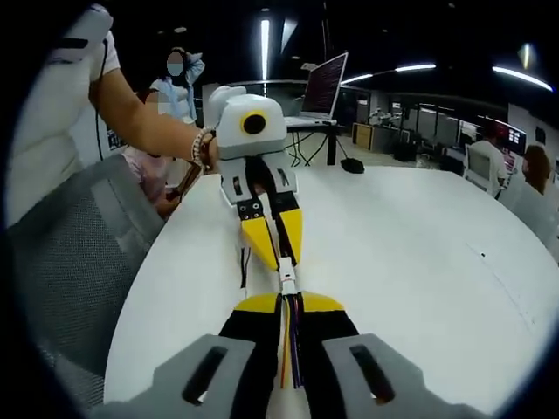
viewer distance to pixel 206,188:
45.1 cm
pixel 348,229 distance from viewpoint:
28.9 cm
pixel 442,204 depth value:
36.0 cm
